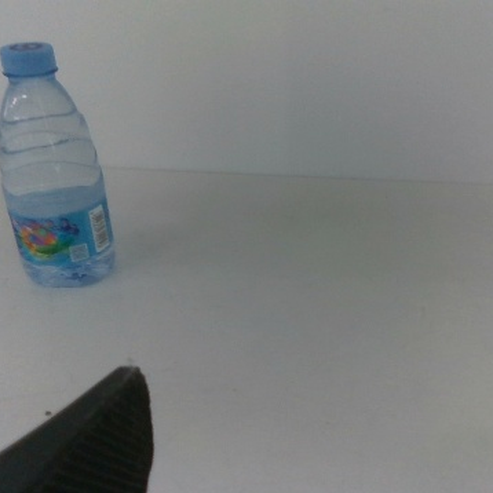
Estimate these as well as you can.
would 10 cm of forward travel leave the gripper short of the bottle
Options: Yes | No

Yes

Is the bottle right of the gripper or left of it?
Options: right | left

left

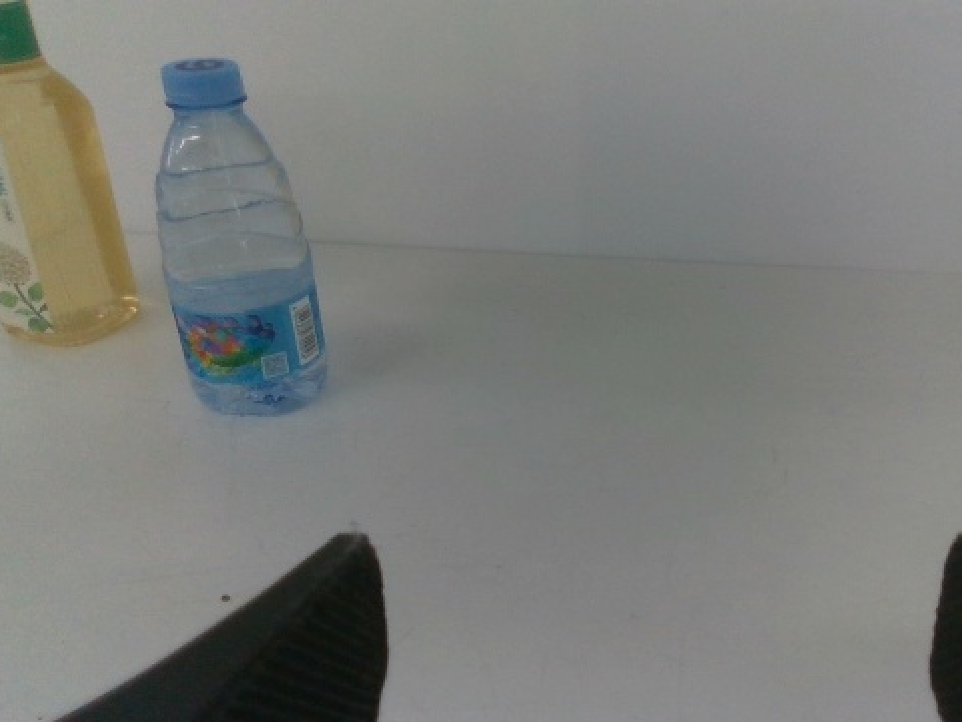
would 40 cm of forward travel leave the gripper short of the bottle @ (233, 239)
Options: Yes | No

No

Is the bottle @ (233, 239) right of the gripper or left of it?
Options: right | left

left

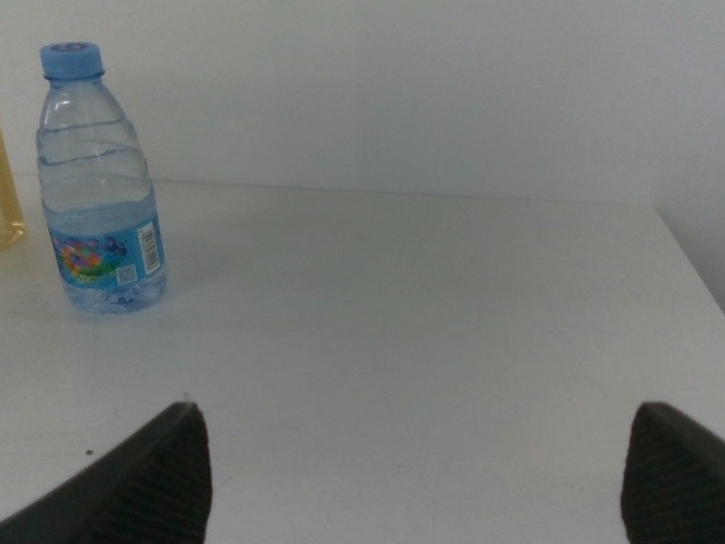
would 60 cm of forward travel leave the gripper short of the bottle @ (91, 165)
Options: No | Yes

No

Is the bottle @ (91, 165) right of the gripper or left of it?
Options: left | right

left

